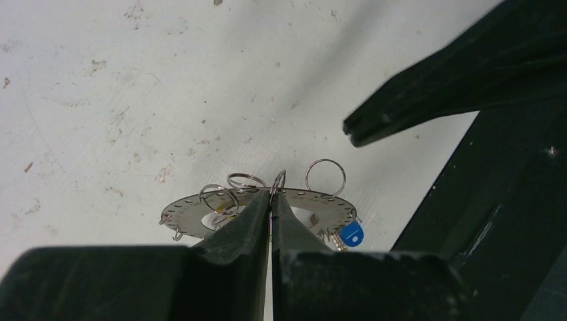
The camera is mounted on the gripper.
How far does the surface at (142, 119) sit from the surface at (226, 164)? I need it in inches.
It's about 3.8 inches.

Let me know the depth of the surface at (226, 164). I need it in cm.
I'd say 28.7 centimetres.

